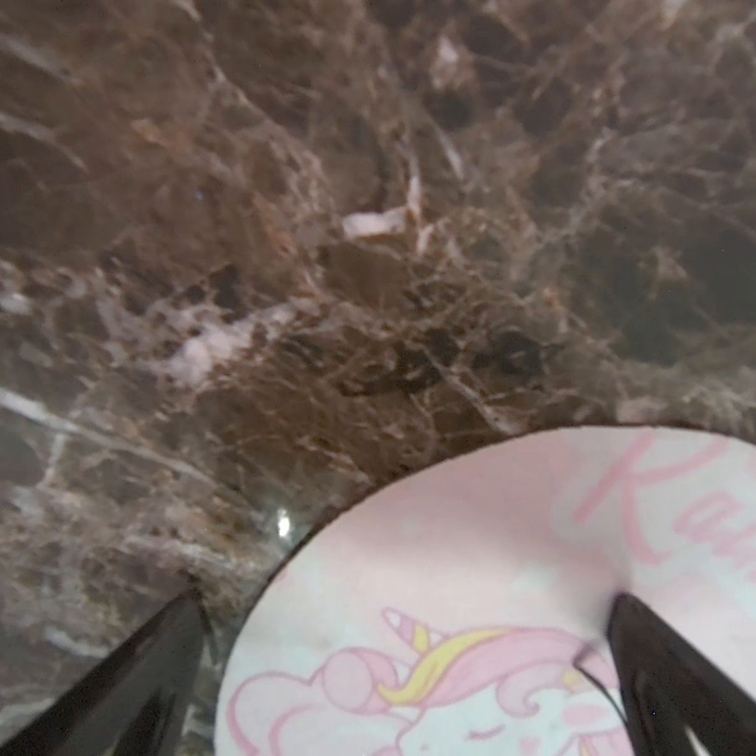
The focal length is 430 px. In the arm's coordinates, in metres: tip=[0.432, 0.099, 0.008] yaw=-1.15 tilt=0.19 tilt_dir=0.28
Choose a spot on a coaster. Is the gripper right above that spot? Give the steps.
Coaster: at (423, 639)
Spot straight below the gripper: (406, 617)
Error right in the image ≈ 0.004 m
Error up in the image ≈ -0.004 m
Image right, in the arm's axes = (cos(yaw), sin(yaw)) = (cos(-1.15), sin(-1.15)) = (0.408, -0.913)
Image up, in the arm's axes = (-sin(yaw), cos(yaw)) = (0.913, 0.408)
Move = error right × image right + error up × image up = 0.004 × (0.408, -0.913) + (-0.004) × (0.913, 0.408) = (-0.002, -0.005) m
Goal = tip + move = (0.432, 0.099) + (-0.002, -0.005) = (0.430, 0.094) m
Distance to move = √((-0.002)² + (-0.005)²) = 0.005 m
Lined up (within 0.02 m)? 0.005 < 0.02, so yes
